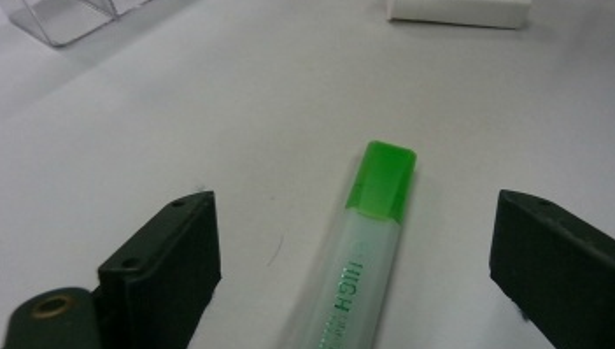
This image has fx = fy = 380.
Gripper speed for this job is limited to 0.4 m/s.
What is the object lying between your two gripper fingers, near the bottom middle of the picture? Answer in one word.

Highlighter

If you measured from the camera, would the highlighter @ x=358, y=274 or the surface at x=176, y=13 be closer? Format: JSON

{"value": "highlighter @ x=358, y=274"}

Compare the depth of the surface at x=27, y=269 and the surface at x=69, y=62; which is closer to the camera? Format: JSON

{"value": "surface at x=27, y=269"}

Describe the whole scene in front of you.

A highlighter with a green cap and a pale body lies on a plain light surface between two black gripper fingers. Part of a clear, thin-edged object shows at the top left, and part of a white block shows at the top right.

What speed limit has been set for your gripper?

0.4 m/s

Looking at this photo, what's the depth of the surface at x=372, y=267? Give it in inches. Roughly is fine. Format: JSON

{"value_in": 5}

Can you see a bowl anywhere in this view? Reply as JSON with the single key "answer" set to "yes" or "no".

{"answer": "no"}

